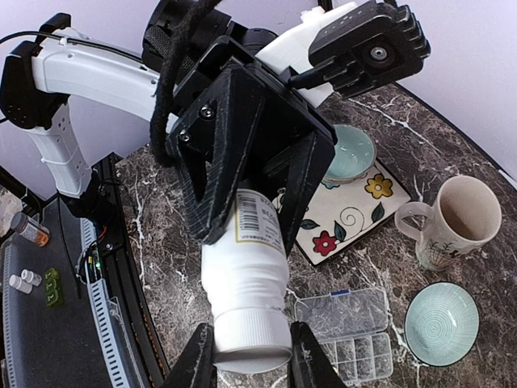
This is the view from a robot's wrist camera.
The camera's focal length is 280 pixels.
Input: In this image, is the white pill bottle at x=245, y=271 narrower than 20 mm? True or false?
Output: false
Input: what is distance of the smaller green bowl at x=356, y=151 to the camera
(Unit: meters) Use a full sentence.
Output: The smaller green bowl at x=356, y=151 has a depth from the camera of 0.447 m.
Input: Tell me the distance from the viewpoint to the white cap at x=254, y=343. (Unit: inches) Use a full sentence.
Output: The z-distance from the camera to the white cap at x=254, y=343 is 2.9 in.
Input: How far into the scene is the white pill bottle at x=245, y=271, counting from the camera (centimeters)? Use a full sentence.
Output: The distance from the camera to the white pill bottle at x=245, y=271 is 9.2 cm.
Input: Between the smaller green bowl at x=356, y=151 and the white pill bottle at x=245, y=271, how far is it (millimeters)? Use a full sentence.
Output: The estimated distance from the smaller green bowl at x=356, y=151 to the white pill bottle at x=245, y=271 is 411 mm.
